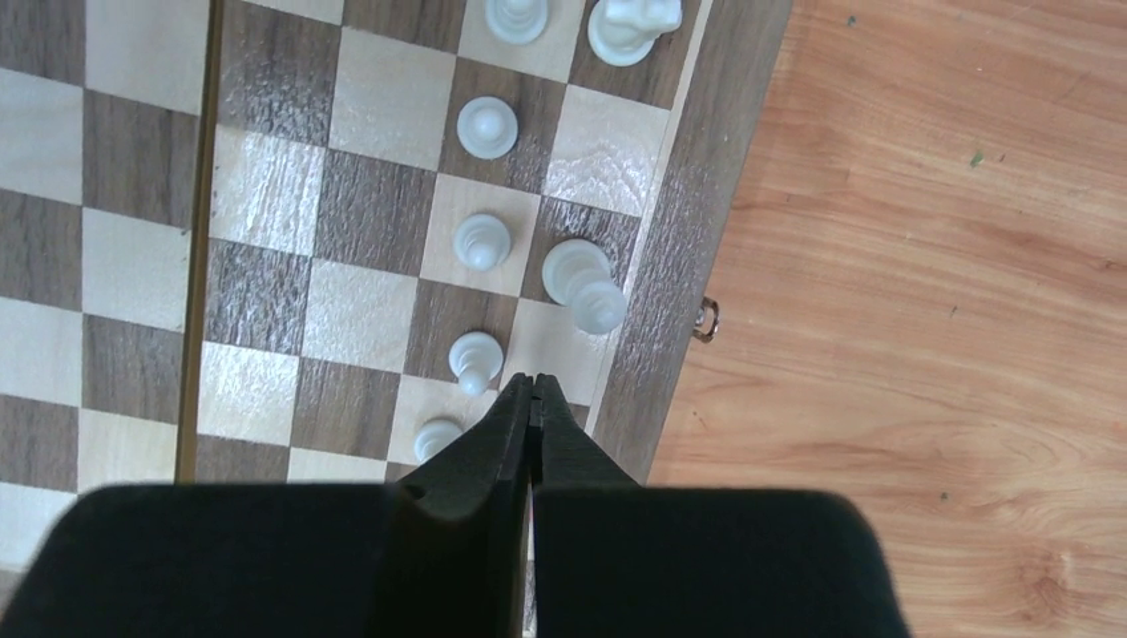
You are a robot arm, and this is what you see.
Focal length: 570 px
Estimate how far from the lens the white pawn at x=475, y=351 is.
Roughly 167 millimetres from the viewpoint.
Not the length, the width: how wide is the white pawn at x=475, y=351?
Approximately 15 millimetres.
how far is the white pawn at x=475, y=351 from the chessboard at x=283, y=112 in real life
It's about 82 millimetres.
